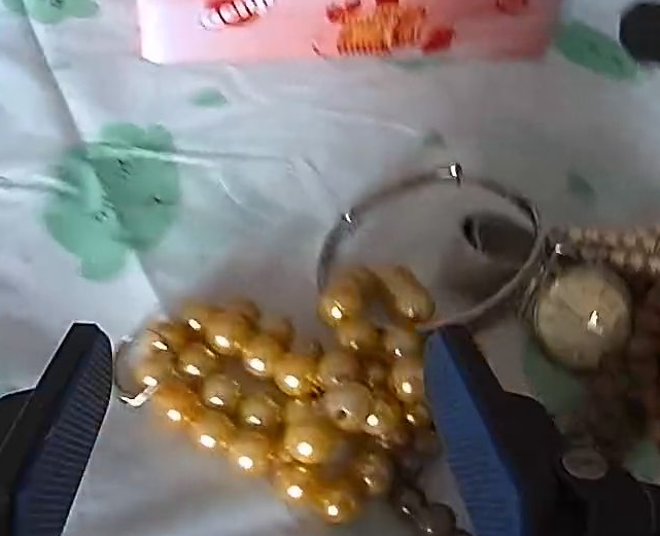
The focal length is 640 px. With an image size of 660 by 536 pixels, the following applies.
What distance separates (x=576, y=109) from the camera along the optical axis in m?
0.267

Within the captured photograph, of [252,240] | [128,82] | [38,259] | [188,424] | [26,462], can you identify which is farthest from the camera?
[128,82]

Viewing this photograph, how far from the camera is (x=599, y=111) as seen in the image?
269 mm

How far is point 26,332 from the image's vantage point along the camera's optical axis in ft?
0.526

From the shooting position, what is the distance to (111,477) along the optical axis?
0.452ft

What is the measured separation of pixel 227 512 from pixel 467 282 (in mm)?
103

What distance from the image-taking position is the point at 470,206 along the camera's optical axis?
22.0 centimetres

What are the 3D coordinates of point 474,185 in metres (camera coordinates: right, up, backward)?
(0.053, 0.029, -0.226)

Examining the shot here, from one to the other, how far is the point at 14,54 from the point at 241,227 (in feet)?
0.452

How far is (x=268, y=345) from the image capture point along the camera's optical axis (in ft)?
0.526

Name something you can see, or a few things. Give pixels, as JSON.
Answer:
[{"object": "gold bead strand", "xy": [290, 390]}]

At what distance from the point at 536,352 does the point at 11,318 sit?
0.152 metres

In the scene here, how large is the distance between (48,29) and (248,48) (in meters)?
0.096

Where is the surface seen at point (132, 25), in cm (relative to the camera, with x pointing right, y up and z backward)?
(-9.1, 11.1, -26.8)

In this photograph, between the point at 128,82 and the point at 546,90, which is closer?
the point at 128,82

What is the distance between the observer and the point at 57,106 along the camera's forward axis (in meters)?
0.222

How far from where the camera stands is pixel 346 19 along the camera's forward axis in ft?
0.833

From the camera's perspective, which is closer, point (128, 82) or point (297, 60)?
point (128, 82)
